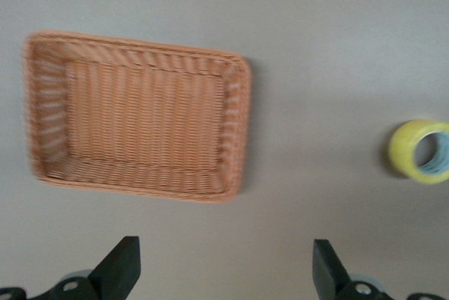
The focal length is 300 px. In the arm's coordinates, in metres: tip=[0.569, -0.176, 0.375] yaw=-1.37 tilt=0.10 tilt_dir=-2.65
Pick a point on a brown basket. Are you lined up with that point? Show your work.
Brown basket: pixel (131, 116)
Going straight down, the gripper lands at: (233, 146)
Offset right in the image ~ -0.181 m
Offset up in the image ~ 0.045 m
Image right, in the arm's axes = (cos(yaw), sin(yaw)) = (cos(-1.37), sin(-1.37)) = (0.199, -0.980)
Image up, in the arm's axes = (-sin(yaw), cos(yaw)) = (0.980, 0.199)
Move = offset right * image right + offset up * image up = -0.181 * (0.199, -0.980) + 0.045 * (0.980, 0.199) = (0.008, 0.186) m
Target = tip + move = (0.569, -0.176) + (0.008, 0.186) = (0.577, 0.010) m
Length of the move = sqrt(0.008**2 + 0.186**2) = 0.186 m
Lined up (within 0.02 m)? 0.186 >= 0.02, so no
